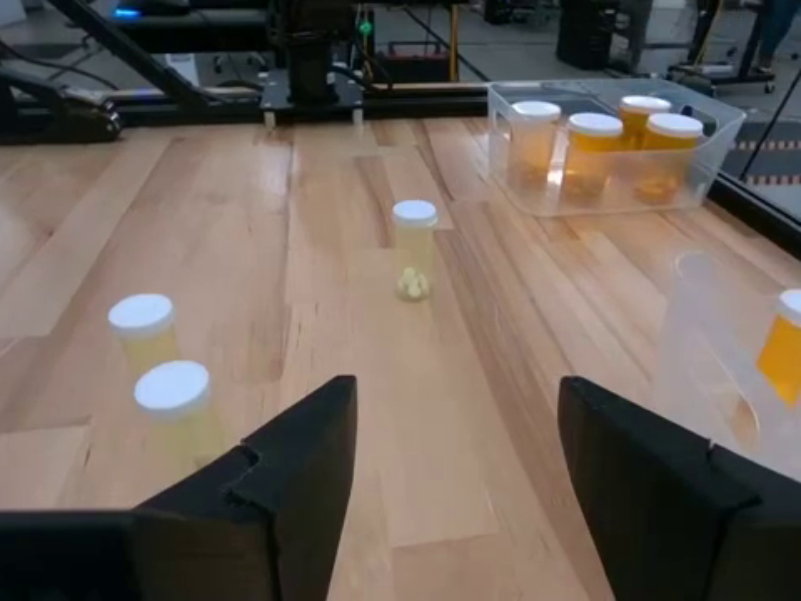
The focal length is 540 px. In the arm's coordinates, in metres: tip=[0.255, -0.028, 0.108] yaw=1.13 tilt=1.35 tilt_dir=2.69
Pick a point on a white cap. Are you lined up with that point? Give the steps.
White cap: pixel (174, 384)
Where the gripper would land if it went straight down: below the picture
Error right in the picture ≈ -0.101 m
Error up in the picture ≈ 0.073 m
Picture right, in the arm's axes = (cos(yaw), sin(yaw)) = (cos(1.13), sin(1.13)) = (0.427, 0.904)
Picture up, in the arm's axes = (-sin(yaw), cos(yaw)) = (-0.904, 0.427)
Move = error right × picture right + error up × picture up = -0.101 × (0.427, 0.904) + 0.073 × (-0.904, 0.427) = (-0.109, -0.060) m
Target = tip + move = (0.255, -0.028) + (-0.109, -0.060) = (0.146, -0.088) m
Length of the move = √((-0.109)² + (-0.060)²) = 0.124 m
Lined up (within 0.02 m)? 0.124 ≥ 0.02, so no
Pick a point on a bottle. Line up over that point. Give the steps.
Bottle: pixel (414, 217)
Where the gripper would land if it went straight down: below the picture
Error right in the picture ≈ -0.009 m
Error up in the picture ≈ 0.221 m
Picture right, in the arm's axes = (cos(yaw), sin(yaw)) = (cos(1.13), sin(1.13)) = (0.427, 0.904)
Picture up, in the arm's axes = (-sin(yaw), cos(yaw)) = (-0.904, 0.427)
Move = error right × picture right + error up × picture up = -0.009 × (0.427, 0.904) + 0.221 × (-0.904, 0.427) = (-0.204, 0.086) m
Target = tip + move = (0.255, -0.028) + (-0.204, 0.086) = (0.051, 0.058) m
Length of the move = √((-0.204)² + 0.086²) = 0.221 m
Lined up before the move (within 0.02 m)? 0.221 ≥ 0.02, so no
